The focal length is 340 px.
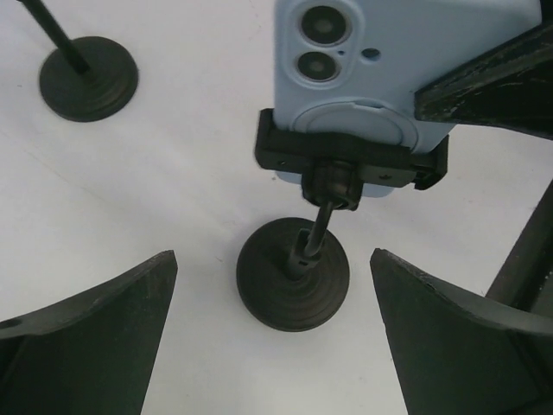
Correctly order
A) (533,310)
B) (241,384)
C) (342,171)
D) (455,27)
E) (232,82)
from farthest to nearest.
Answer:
(232,82), (533,310), (241,384), (342,171), (455,27)

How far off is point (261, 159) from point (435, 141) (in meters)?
0.08

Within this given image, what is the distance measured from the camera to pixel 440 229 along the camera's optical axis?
1.190ft

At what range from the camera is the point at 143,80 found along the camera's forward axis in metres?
0.41

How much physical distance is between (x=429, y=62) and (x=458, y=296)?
72 millimetres

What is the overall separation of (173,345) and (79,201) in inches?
7.18

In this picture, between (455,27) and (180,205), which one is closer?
(455,27)

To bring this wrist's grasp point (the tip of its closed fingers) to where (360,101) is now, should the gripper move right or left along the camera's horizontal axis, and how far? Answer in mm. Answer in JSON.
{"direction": "right", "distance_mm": 33}

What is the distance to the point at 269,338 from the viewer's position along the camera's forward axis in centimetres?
32.4

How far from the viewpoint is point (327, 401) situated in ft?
1.02

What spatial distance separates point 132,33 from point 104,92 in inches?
4.00

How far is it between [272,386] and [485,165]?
0.33m

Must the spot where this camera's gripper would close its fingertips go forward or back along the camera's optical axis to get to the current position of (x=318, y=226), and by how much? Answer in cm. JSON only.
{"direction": "forward", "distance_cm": 2.0}

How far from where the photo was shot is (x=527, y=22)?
0.09 meters

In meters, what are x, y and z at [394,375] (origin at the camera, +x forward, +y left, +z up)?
(0.319, -0.110, -0.158)

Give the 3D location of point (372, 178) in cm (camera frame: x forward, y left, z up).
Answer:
(15.6, -4.3, 1.5)

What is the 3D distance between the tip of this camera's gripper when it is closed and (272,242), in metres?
0.19

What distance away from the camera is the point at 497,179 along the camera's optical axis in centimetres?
38.2

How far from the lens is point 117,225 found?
1.153 ft

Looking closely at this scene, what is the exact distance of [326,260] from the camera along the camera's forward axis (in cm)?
33.8

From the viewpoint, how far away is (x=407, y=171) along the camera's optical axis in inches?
5.76

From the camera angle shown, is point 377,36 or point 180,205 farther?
point 180,205

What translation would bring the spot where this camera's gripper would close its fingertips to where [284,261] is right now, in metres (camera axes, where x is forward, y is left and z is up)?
(0.180, -0.007, -0.032)

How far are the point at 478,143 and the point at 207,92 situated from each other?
32.6cm

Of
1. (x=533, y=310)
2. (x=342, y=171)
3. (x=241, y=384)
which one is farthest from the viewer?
(x=533, y=310)

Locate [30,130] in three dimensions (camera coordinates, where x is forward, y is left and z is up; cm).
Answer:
(38.1, 28.4, 9.1)

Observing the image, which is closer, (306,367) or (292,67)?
(292,67)
